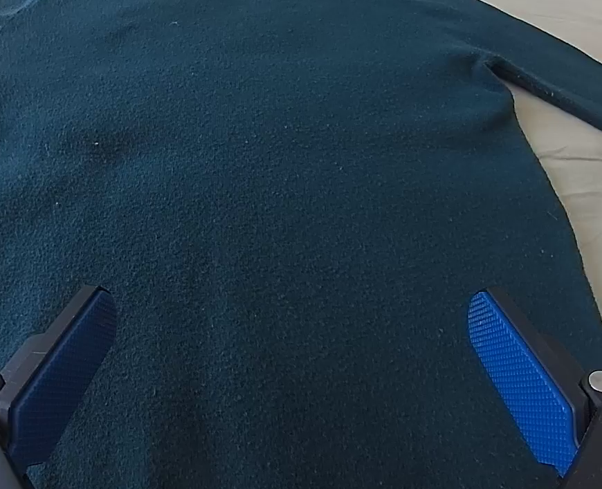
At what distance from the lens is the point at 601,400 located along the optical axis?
0.214 ft

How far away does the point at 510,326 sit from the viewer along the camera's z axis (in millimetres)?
95

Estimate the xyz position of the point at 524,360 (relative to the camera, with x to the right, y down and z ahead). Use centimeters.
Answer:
(5.0, 2.8, 8.5)

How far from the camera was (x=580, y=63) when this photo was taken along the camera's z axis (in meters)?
0.309

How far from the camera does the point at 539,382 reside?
7.8 centimetres

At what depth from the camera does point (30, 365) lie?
0.074 meters

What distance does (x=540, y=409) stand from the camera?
3.02 inches

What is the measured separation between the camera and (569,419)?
0.215ft

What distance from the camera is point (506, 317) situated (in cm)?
9.8

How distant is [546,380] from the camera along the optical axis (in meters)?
0.076
